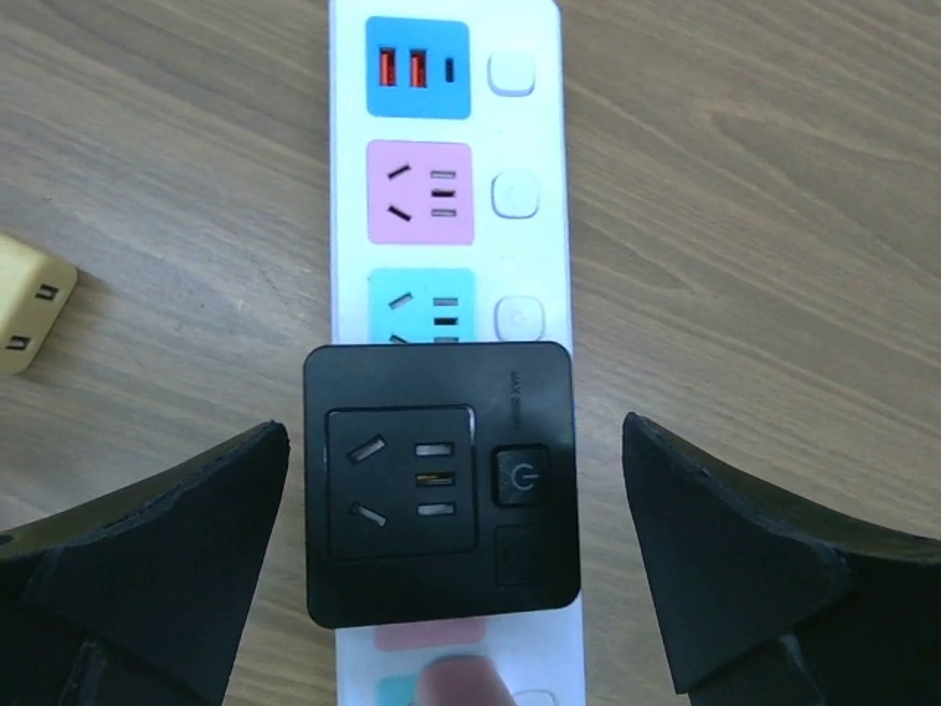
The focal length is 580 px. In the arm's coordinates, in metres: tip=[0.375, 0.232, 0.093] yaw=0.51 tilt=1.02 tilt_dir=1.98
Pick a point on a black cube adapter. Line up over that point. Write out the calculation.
Black cube adapter: pixel (443, 496)
Where the gripper would land: (453, 432)
Offset right in the image ≈ -0.005 m
Offset up in the image ≈ -0.013 m
Image right, in the arm's axes = (cos(yaw), sin(yaw)) = (cos(0.51), sin(0.51)) = (0.873, 0.488)
Image up, in the arm's axes = (-sin(yaw), cos(yaw)) = (-0.488, 0.873)
Move = offset right × image right + offset up × image up = -0.005 × (0.873, 0.488) + (-0.013) × (-0.488, 0.873) = (0.002, -0.014) m
Target = tip + move = (0.375, 0.232) + (0.002, -0.014) = (0.377, 0.218) m
Length of the move = √(0.002² + (-0.014)²) = 0.014 m
Lined up already (within 0.02 m)? 0.014 < 0.02, so yes
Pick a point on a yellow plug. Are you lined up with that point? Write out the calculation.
Yellow plug: pixel (37, 280)
Where the gripper would land: (453, 432)
Offset right in the image ≈ -0.121 m
Offset up in the image ≈ 0.047 m
Image right, in the arm's axes = (cos(yaw), sin(yaw)) = (cos(0.51), sin(0.51)) = (0.873, 0.488)
Image up, in the arm's axes = (-sin(yaw), cos(yaw)) = (-0.488, 0.873)
Move = offset right × image right + offset up × image up = -0.121 × (0.873, 0.488) + 0.047 × (-0.488, 0.873) = (-0.129, -0.018) m
Target = tip + move = (0.375, 0.232) + (-0.129, -0.018) = (0.246, 0.214) m
Length of the move = √((-0.129)² + (-0.018)²) = 0.130 m
Lined up (within 0.02 m)? 0.130 ≥ 0.02, so no
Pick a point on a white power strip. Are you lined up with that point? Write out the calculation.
White power strip: pixel (449, 197)
Where the gripper would land: (453, 432)
Offset right in the image ≈ 0.003 m
Offset up in the image ≈ 0.075 m
Image right, in the arm's axes = (cos(yaw), sin(yaw)) = (cos(0.51), sin(0.51)) = (0.873, 0.488)
Image up, in the arm's axes = (-sin(yaw), cos(yaw)) = (-0.488, 0.873)
Move = offset right × image right + offset up × image up = 0.003 × (0.873, 0.488) + 0.075 × (-0.488, 0.873) = (-0.034, 0.067) m
Target = tip + move = (0.375, 0.232) + (-0.034, 0.067) = (0.341, 0.299) m
Length of the move = √((-0.034)² + 0.067²) = 0.075 m
Lined up (within 0.02 m)? 0.075 ≥ 0.02, so no
